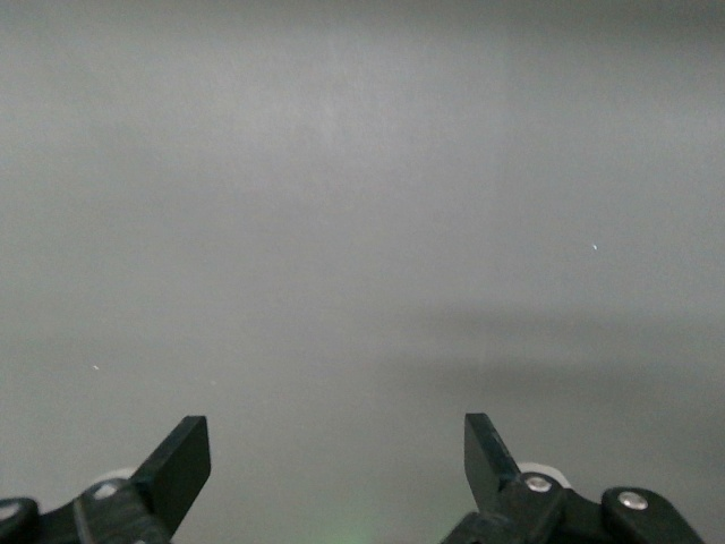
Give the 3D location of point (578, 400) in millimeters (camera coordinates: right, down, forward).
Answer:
(278, 162, 572)

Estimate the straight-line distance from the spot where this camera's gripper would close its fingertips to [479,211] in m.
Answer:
0.43

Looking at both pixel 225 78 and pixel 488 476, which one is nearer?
pixel 488 476

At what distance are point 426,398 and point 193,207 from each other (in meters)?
0.41

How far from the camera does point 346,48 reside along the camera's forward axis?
1.730 feet

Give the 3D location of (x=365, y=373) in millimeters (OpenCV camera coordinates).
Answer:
(-1, 132, 601)

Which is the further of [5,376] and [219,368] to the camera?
[5,376]

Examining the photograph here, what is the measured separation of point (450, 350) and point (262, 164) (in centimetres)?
34.5

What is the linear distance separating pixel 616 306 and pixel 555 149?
0.688ft

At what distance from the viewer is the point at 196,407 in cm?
64.4

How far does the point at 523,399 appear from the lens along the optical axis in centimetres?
58.1

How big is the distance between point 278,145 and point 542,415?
494 mm

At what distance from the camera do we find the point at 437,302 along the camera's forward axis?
0.57 m

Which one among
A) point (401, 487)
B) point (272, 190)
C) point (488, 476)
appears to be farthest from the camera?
point (401, 487)

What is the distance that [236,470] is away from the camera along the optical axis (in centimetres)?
65.6

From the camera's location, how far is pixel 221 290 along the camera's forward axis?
60.5 centimetres

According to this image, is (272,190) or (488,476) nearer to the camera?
(488,476)

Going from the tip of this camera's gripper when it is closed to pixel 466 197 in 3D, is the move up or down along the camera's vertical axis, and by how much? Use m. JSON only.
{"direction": "up", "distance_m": 0.160}

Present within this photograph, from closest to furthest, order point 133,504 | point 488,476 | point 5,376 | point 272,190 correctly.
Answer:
1. point 133,504
2. point 488,476
3. point 272,190
4. point 5,376

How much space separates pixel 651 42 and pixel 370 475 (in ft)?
2.12

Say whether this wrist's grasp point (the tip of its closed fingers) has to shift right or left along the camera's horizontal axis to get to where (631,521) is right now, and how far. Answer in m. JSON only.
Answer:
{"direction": "right", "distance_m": 0.065}

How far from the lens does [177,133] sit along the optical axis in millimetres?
572

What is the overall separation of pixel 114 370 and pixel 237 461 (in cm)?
22.8

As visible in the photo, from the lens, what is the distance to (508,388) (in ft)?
1.90

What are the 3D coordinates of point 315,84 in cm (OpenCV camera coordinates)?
(-6.2, -23.7, 53.9)

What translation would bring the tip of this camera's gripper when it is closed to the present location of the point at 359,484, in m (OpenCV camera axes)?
(0.001, 0.239, 0.470)

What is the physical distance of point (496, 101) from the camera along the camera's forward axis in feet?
1.70
